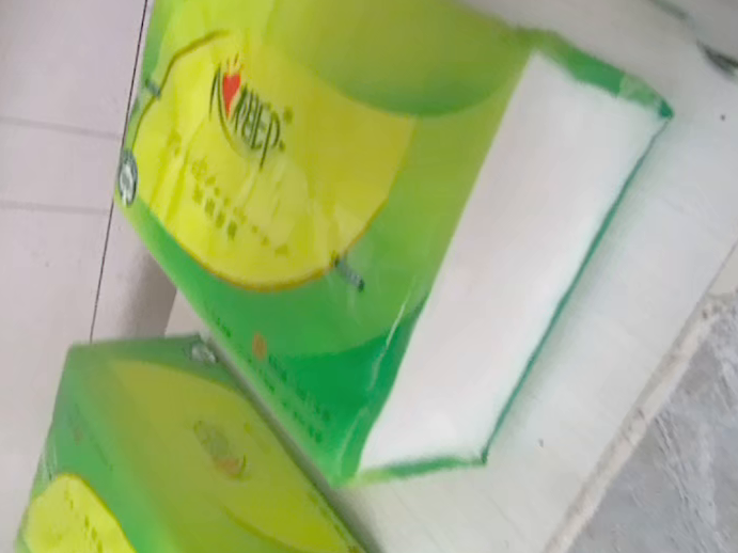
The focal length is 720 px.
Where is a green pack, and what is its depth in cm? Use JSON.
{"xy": [378, 163], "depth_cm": 14.9}
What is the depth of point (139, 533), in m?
0.224
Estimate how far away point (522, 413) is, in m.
0.198
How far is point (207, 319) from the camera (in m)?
0.192
